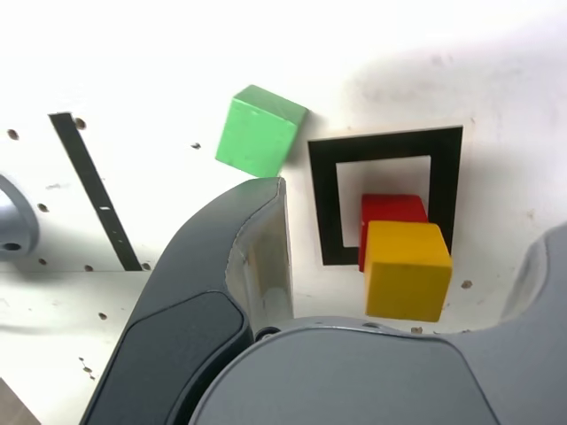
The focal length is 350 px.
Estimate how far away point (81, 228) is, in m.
0.31
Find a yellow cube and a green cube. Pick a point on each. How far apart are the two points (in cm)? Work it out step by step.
Yellow cube: at (408, 265), depth ~ 17.5 cm
Green cube: at (262, 123), depth ~ 19.1 cm
Gap across the image ~ 10.7 cm
Depth gap = 19.1 - 17.5 = 1.6 cm
Straight-line distance = sqrt(gap across the image**2 + depth gap**2) = sqrt(10.7**2 + 1.6**2) = 10.8 cm
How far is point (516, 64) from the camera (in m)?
0.19
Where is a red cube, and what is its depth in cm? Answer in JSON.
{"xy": [378, 207], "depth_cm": 22.8}
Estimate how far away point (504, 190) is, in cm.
22.8
